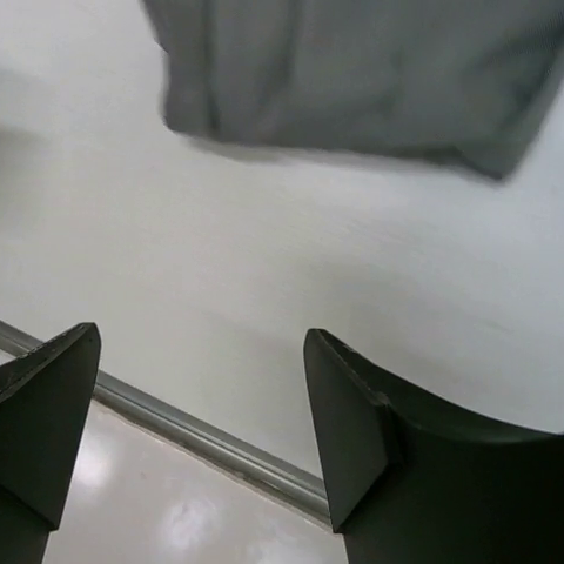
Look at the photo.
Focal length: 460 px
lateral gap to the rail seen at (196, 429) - Left 0.5 inches
